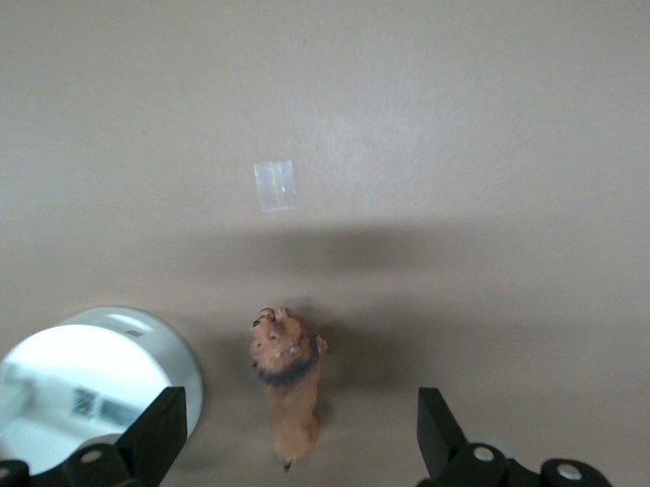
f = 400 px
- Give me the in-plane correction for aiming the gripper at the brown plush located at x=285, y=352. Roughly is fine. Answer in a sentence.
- The sideways and vertical offset from the gripper's axis to the brown plush located at x=285, y=352 is 1 cm left and 1 cm up.
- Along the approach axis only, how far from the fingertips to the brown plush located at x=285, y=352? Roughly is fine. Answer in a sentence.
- Along the tool axis, the brown plush located at x=285, y=352 sits beyond the tool tip by 2 cm.
